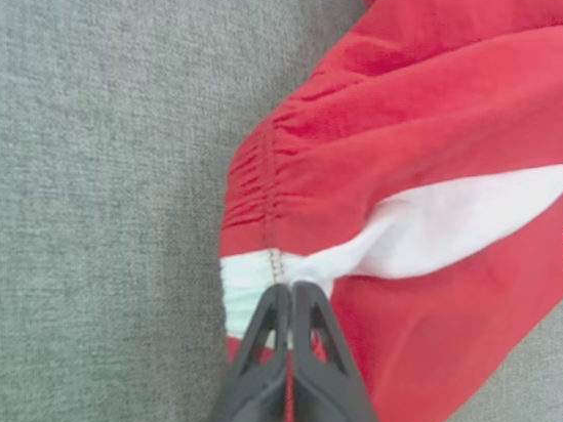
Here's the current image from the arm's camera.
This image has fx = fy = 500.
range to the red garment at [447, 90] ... 6 in
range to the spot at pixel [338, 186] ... 5 in
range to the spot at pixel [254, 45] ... 7 in
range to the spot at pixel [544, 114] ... 6 in
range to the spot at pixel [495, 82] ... 6 in
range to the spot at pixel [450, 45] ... 6 in
